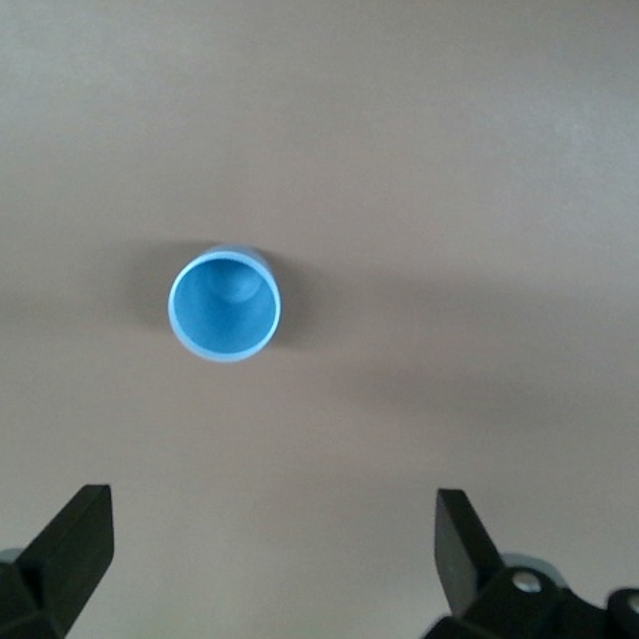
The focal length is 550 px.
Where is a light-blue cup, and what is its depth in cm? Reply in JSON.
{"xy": [224, 296], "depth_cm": 49.2}
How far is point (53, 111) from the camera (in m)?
0.441
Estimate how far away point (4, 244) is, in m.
0.467
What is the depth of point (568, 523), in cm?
57.6
